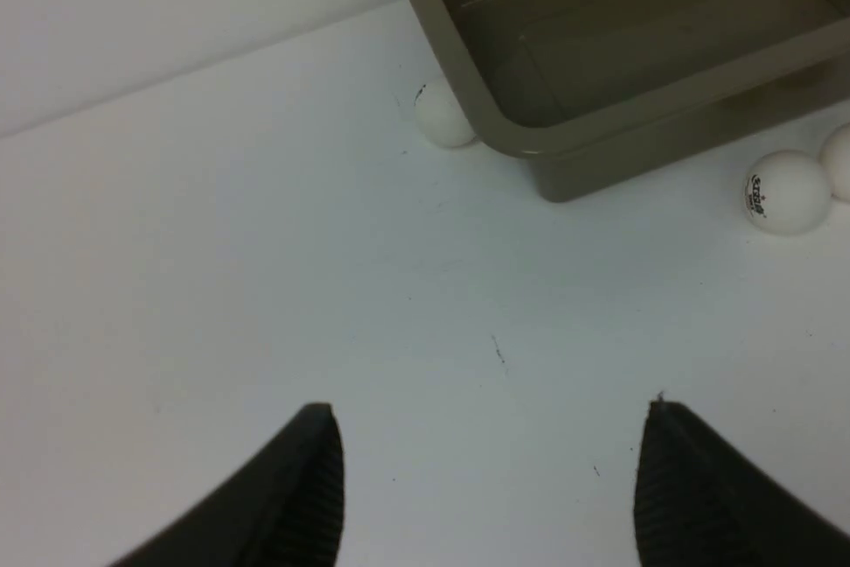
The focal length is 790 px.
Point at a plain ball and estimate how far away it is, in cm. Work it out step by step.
Location: (438, 115)
Endpoints: (423, 86), (455, 146)
Span in pixels = √((455 − 423)² + (146 − 86)²) = 68 px
Physical span ≈ 3.7 cm
Distance = focal length × physical span / span in pixels = 790 × 3.7 / 68 = 43.0 cm
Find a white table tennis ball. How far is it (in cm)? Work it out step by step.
Location: (788, 200)
Endpoints: (781, 151), (792, 234)
Span in pixels = √((792 − 781)² + (234 − 151)²) = 84 px
Physical span ≈ 4.0 cm
Distance = focal length × physical span / span in pixels = 790 × 4.0 / 84 = 37.6 cm
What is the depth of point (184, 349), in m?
0.405
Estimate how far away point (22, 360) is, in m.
0.413
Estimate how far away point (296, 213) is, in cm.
44.3
